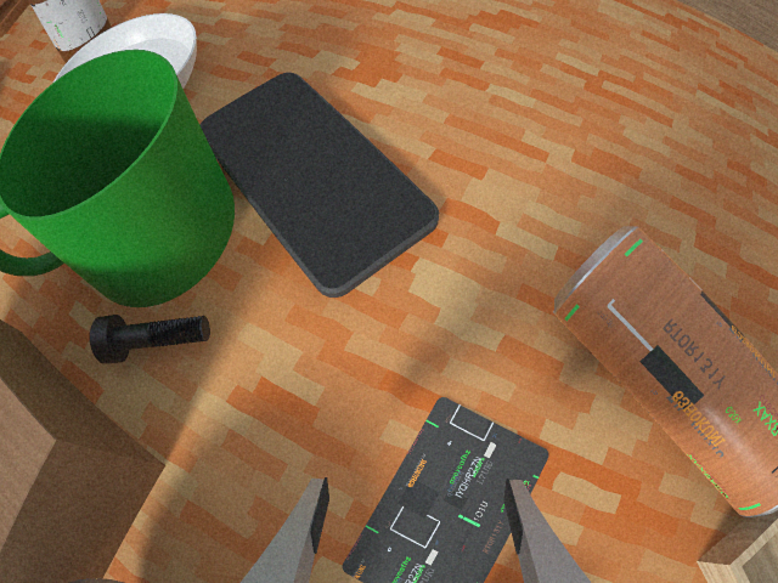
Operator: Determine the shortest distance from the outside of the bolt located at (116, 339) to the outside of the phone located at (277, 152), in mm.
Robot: Approx. 49 mm.
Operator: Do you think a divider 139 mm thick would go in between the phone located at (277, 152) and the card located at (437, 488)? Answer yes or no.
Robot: No.
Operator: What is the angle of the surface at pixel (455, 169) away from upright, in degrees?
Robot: Approx. 90 degrees.
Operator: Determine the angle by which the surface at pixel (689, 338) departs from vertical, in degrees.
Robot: Approx. 74 degrees.
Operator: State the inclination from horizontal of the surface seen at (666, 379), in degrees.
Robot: Approx. 55 degrees.
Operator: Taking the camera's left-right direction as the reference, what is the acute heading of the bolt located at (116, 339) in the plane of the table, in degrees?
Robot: Approx. 7 degrees.
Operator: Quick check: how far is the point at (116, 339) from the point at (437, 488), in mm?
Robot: Approx. 158 mm.
